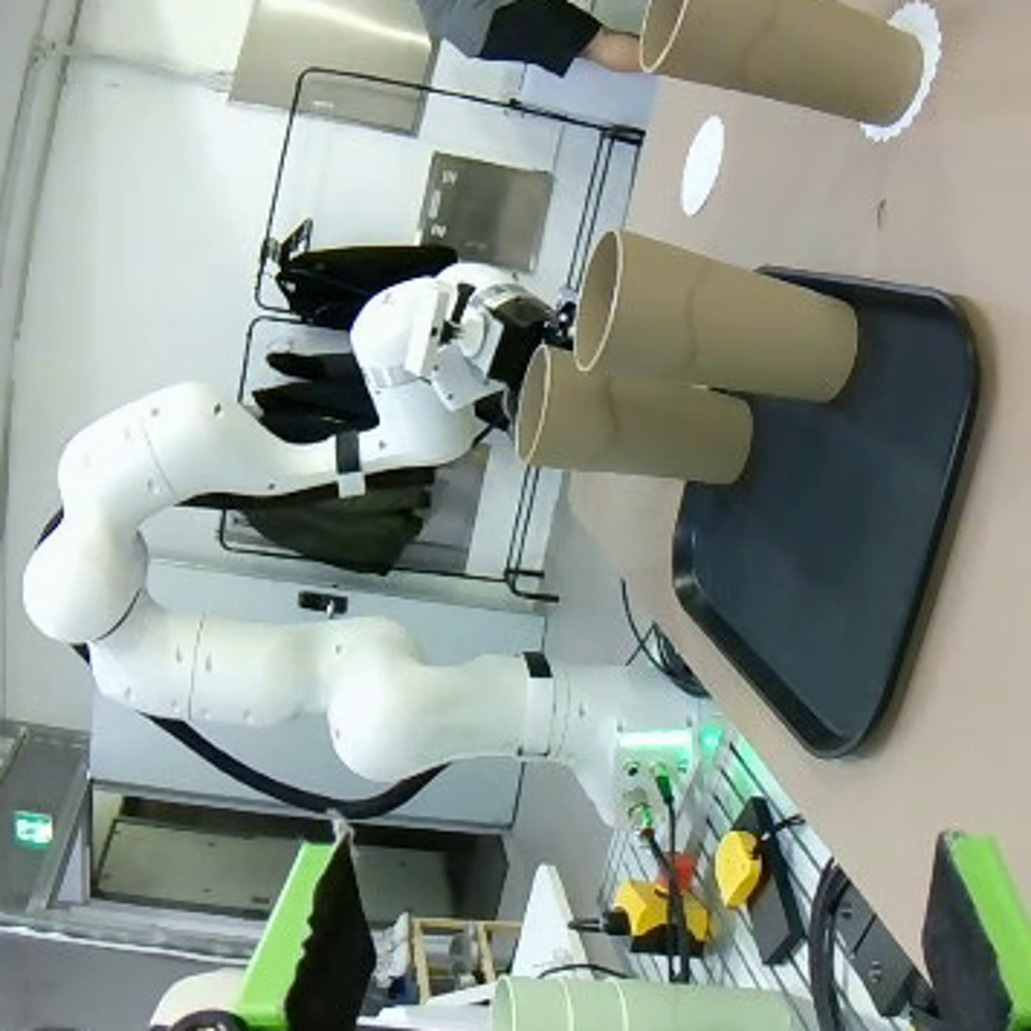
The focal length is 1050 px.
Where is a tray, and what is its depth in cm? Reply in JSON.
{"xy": [803, 563], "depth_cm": 65.4}
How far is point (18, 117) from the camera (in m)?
3.294
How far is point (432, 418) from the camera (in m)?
0.943
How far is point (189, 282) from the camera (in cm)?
390.4
